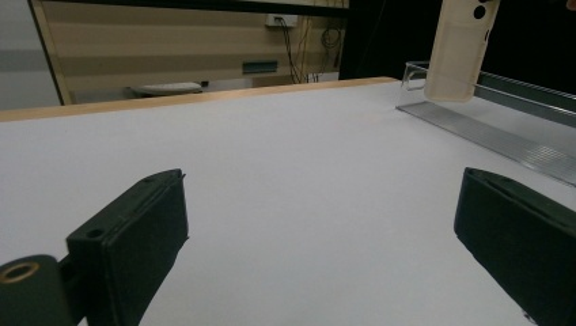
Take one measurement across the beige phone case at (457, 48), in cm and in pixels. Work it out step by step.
True size ≈ 7.0 cm
Opposite edges: (435, 43), (483, 54)
Apparent size = √((483 − 435)² + (54 − 43)²) = 49 px
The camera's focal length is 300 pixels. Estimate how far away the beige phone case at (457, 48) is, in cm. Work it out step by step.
Distance from the camera = focal length × true size ÷ apparent size = 300 × 7.0 ÷ 49 = 42.9 cm
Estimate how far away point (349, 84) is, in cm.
64.1
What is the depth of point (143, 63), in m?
1.29
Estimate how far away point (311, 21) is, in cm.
161.7
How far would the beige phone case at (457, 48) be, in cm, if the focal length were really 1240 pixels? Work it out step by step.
Distance from the camera = focal length × true size ÷ apparent size = 1240 × 7.0 ÷ 49 = 177.1 cm
